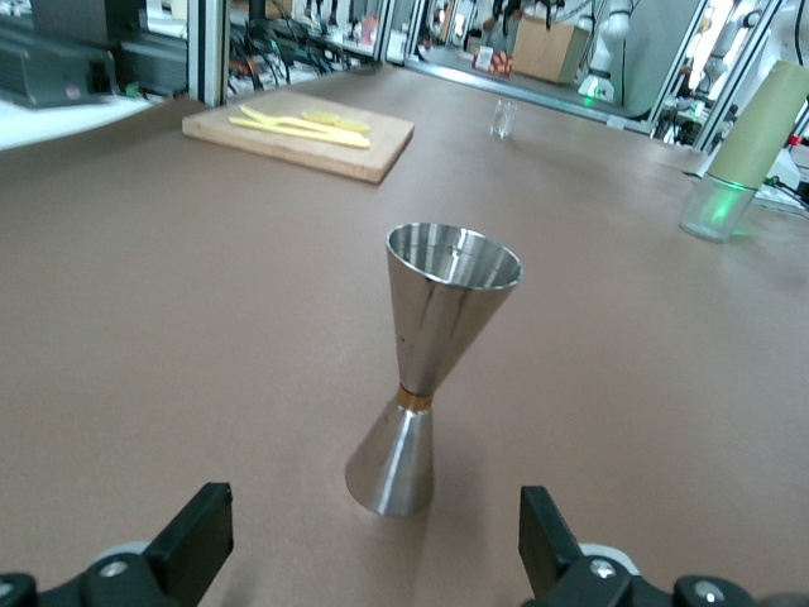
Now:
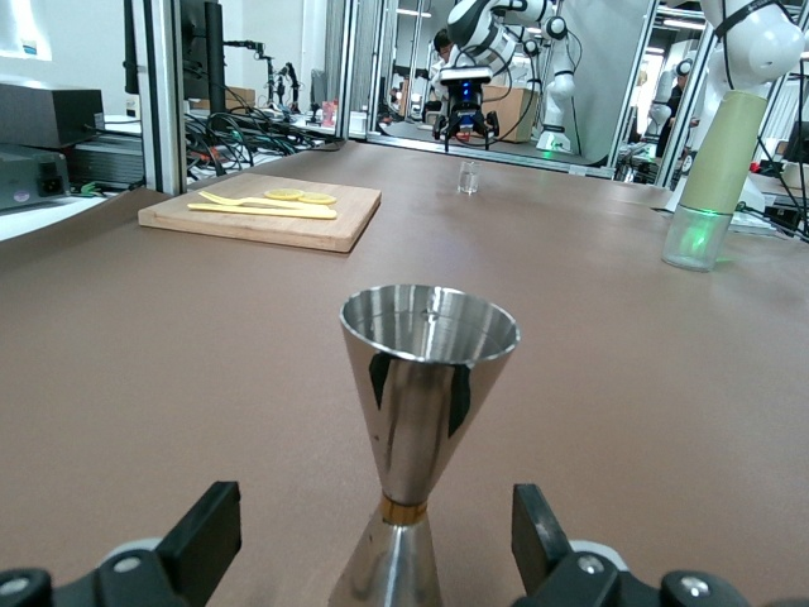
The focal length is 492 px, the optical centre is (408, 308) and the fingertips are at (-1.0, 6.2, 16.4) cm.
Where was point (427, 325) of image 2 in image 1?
[451, 259]
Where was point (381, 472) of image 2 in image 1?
[402, 368]
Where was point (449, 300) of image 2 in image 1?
[471, 241]
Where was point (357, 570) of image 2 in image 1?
[372, 444]
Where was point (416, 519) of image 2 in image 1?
[423, 407]
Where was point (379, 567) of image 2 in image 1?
[391, 440]
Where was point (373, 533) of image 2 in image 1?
[389, 415]
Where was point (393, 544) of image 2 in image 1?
[403, 423]
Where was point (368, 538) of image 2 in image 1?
[384, 419]
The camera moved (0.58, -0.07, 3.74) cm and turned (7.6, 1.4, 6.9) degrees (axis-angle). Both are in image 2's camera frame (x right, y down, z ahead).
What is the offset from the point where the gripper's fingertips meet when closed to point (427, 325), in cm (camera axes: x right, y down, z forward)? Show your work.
Same point in image 1: (451, 259)
Lens distortion: small, but the parallax is too slight for a reliable depth
Estimated depth ≈ 14.5 cm
Right of the camera = (x − centre x) × depth ÷ focal length = (427 − 408) × 14.5 ÷ 492 = 0.6 cm
Down from the camera = (y − centre y) × depth ÷ focal length = (325 − 308) × 14.5 ÷ 492 = 0.5 cm
From the fingertips = (right, down, depth) − fingertips = (0.6, 0.5, 14.5) − (-1.0, 6.2, 16.4) = (1.6, -5.7, -1.9) cm
Between the fingers? no
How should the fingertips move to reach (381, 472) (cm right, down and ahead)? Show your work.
Same point in image 1: (402, 368)
Lens distortion: small
Corrected for the turn = (402, 368) rotated by (-7.6, -1.4, -6.9) degrees = (401, 437)
Parallax in y = 437 − 472 = -35 px
Pixels from centre = 437 − 308 = 129 px
Depth = (focal length × move down − pixels from centre × move ahead) ÷ parallax = (492 × (-0.07) − 129 × 3.74) ÷ (-35) = (-34.44 − 482.46) ÷ (-35) = -516.9 ÷ (-35) = 14.8 cm
Right of the camera = (x − centre x) × depth ÷ focal length = (381 − 408) × 14.8 ÷ 492 = -0.8 cm
Down from the camera = (y − centre y) × depth ÷ focal length = (472 − 308) × 14.8 ÷ 492 = 4.9 cm
From the fingertips = (right, down, depth) − fingertips = (-0.8, 4.9, 14.8) − (-1.0, 6.2, 16.4) = (0.2, -1.3, -1.6) cm
Between the fingers? maybe
